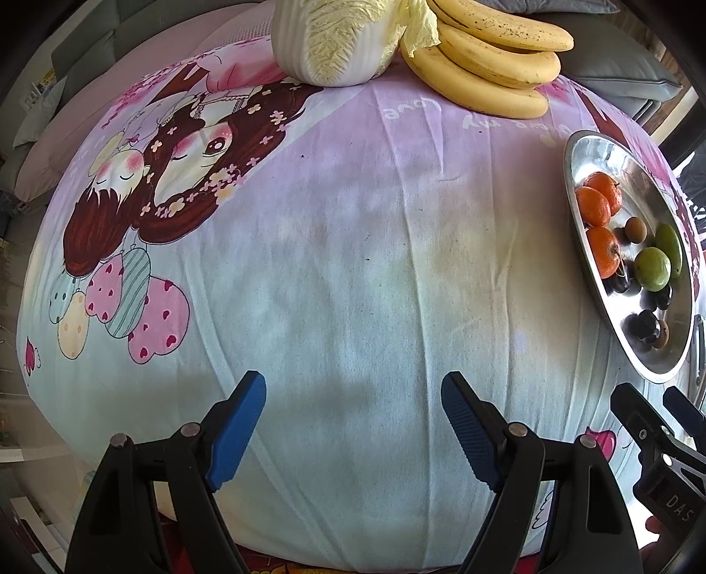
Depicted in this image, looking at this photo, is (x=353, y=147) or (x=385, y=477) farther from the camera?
(x=353, y=147)

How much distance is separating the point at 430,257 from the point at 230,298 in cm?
13.3

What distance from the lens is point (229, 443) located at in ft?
0.248

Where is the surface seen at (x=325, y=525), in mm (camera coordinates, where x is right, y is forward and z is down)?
(-16, 127, 133)

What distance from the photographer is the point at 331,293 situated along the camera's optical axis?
16.3 centimetres

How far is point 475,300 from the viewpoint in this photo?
15.6 centimetres

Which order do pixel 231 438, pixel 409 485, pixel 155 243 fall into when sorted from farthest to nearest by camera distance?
1. pixel 155 243
2. pixel 409 485
3. pixel 231 438

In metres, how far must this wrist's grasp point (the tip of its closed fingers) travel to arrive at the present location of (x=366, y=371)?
0.021

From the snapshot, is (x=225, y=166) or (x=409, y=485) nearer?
(x=409, y=485)

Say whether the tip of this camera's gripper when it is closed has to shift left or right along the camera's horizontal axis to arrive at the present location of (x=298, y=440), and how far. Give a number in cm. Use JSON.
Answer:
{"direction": "left", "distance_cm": 3.1}

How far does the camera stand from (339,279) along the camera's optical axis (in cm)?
16.4

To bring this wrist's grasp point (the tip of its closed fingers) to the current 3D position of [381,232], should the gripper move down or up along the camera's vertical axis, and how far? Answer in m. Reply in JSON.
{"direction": "up", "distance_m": 0.082}

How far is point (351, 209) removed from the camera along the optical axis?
174 mm

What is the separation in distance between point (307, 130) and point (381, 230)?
12.4cm

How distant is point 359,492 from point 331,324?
0.102 metres

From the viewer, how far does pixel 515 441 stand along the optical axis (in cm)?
6.5

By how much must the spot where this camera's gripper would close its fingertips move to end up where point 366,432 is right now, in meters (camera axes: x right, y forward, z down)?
(0.008, 0.011, 0.035)

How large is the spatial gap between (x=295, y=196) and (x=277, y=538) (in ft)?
0.775

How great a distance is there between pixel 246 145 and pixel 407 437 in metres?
0.261

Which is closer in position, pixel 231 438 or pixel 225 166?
pixel 231 438

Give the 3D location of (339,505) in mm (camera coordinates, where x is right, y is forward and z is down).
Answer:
(-8, 131, 117)

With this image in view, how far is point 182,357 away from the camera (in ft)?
0.528

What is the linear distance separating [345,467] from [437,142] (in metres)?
0.244

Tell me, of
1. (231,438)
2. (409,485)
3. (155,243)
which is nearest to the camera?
(231,438)

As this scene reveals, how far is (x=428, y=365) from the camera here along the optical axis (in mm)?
149

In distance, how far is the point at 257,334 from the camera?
0.163 m

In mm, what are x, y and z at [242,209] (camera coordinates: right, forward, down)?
(-83, 186, -73)
